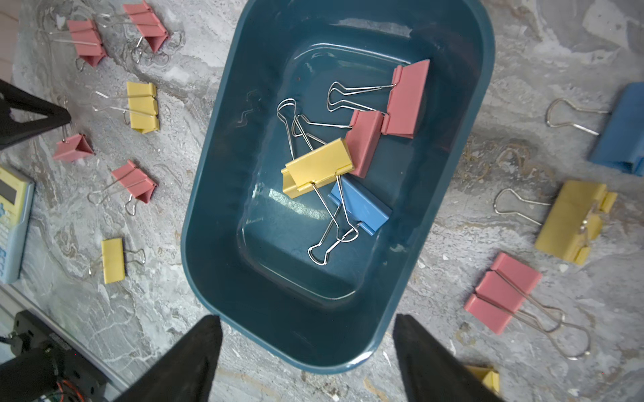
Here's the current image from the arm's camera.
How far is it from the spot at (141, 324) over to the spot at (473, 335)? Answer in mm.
~368 millimeters
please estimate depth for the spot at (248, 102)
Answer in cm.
~18.0 centimeters
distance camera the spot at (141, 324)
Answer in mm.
~277 millimeters
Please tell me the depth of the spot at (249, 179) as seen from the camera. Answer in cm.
~22.2 centimeters
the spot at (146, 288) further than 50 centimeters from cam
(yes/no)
No
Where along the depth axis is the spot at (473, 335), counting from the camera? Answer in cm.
~19.4 centimeters
